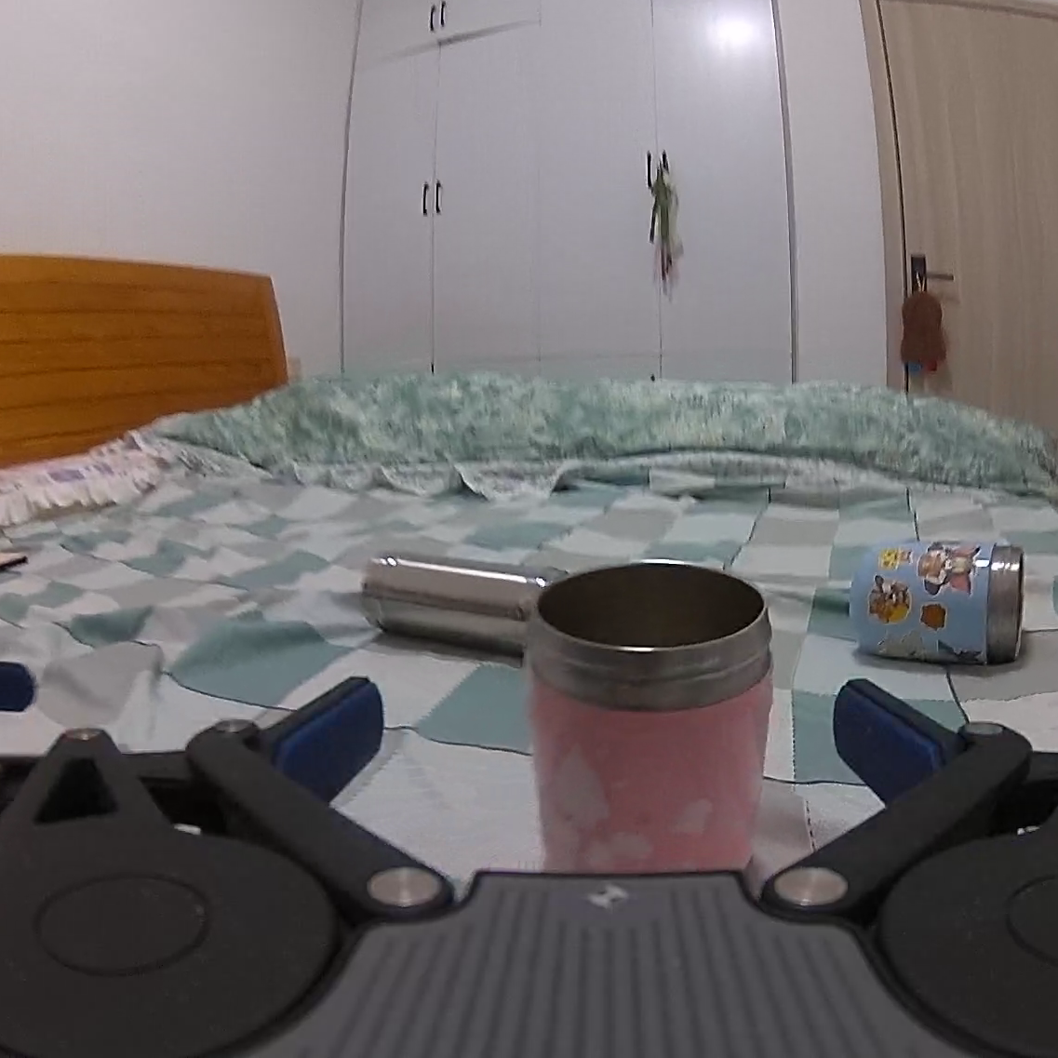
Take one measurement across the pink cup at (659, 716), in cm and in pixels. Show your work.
True size ≈ 7.5 cm
Edge pixels: (529, 716), (769, 716)
Size in the image = 769 − 529 = 240 px
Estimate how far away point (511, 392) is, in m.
1.321
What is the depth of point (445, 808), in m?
0.279
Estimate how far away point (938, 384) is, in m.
2.009
